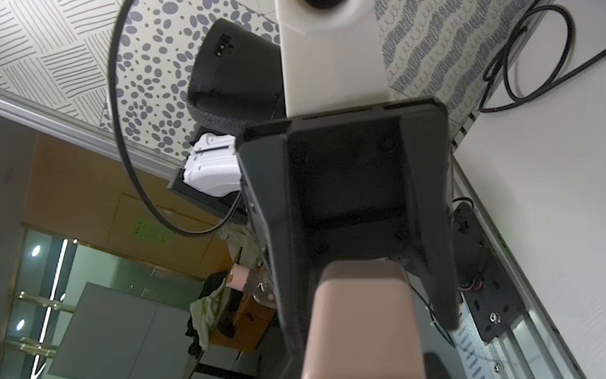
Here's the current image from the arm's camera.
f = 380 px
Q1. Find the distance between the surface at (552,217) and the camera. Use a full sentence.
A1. The z-distance from the camera to the surface at (552,217) is 16.7 inches.

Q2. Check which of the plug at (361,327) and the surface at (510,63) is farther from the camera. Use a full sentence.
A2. Comparing the surface at (510,63) and the plug at (361,327), the more distant object is the surface at (510,63).

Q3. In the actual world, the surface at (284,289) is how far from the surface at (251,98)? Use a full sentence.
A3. The actual distance between the surface at (284,289) and the surface at (251,98) is close to 5.7 inches.

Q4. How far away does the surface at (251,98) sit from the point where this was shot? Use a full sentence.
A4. The surface at (251,98) is at a depth of 9.4 inches.

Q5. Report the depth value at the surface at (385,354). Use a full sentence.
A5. The depth of the surface at (385,354) is 3.1 inches.

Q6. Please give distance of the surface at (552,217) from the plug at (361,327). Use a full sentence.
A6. Measured point to point, the surface at (552,217) and the plug at (361,327) are 17.5 inches apart.

